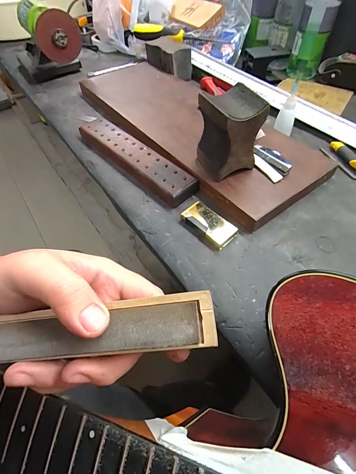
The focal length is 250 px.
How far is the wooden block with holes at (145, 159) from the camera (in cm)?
40.3
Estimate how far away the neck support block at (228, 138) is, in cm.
32.5
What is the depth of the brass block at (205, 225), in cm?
32.4
